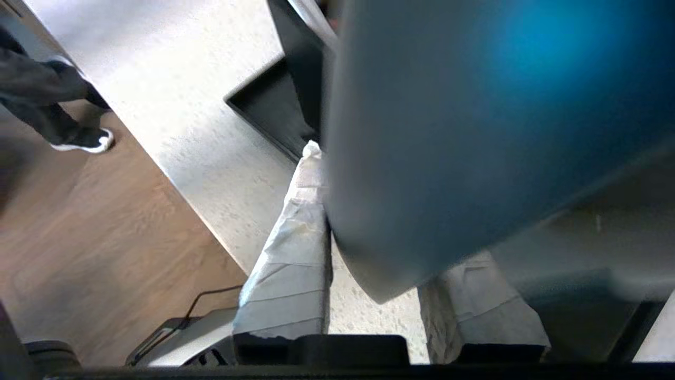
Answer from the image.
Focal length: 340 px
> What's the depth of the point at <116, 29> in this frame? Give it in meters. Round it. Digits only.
0.4
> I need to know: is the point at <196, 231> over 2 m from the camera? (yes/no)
No
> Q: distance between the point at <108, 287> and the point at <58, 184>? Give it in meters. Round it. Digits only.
0.6
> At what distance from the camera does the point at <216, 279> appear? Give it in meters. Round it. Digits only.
1.1
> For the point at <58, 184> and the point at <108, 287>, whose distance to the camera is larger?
point at <58, 184>
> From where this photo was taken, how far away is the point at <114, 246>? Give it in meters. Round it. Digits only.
1.2
